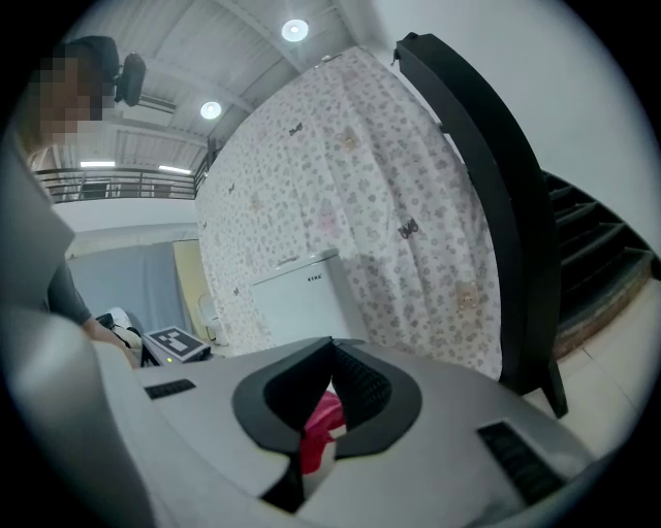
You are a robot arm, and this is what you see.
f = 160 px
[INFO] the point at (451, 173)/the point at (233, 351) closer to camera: The point at (451, 173).
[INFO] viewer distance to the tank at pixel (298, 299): 477 millimetres.
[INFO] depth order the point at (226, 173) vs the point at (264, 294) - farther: The point at (226, 173).
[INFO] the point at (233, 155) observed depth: 879 millimetres.
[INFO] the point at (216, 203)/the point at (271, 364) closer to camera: The point at (271, 364).
